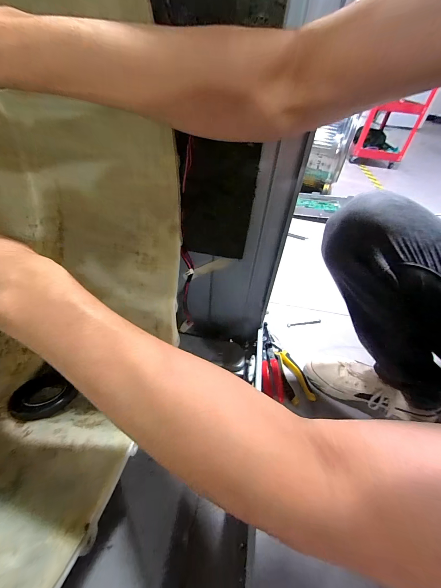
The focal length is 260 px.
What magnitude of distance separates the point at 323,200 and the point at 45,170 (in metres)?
1.15

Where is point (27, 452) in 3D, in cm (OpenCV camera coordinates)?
(-18.3, 15.0, 24.3)

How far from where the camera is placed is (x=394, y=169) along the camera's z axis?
1.89m

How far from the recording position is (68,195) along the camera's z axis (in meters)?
0.39

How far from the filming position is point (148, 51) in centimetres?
19.1

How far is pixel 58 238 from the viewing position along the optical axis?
402 mm

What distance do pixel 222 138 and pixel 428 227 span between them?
0.30 metres

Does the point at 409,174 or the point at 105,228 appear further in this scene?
the point at 409,174

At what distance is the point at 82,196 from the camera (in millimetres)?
383

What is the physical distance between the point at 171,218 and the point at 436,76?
0.30 metres

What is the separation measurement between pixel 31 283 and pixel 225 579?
495mm

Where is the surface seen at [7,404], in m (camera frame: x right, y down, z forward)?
(-0.241, 0.125, 0.291)

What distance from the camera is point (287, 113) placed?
0.25 meters

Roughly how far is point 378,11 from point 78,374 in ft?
1.01

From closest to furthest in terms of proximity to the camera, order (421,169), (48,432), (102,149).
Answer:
(48,432)
(102,149)
(421,169)

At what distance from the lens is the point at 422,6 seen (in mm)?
161

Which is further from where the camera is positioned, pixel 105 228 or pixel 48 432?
pixel 105 228

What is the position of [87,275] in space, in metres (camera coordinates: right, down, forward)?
(-0.200, -0.028, 0.387)

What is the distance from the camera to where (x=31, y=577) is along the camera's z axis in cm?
16.2

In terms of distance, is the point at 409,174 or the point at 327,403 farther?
the point at 409,174

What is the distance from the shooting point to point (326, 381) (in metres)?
0.56

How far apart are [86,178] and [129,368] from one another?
0.33m

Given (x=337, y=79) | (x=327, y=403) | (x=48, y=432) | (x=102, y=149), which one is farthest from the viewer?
(x=327, y=403)
